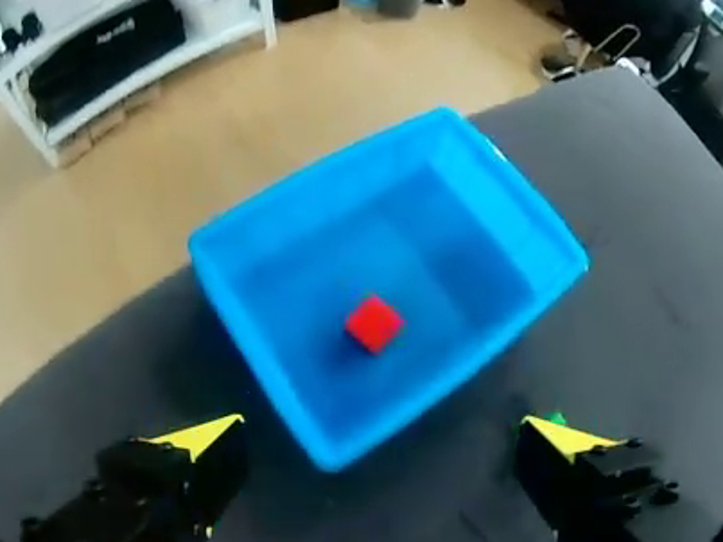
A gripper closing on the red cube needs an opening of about 3 cm.
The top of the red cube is 4 cm above the table.
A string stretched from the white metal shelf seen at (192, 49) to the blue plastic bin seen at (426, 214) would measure 148 cm.
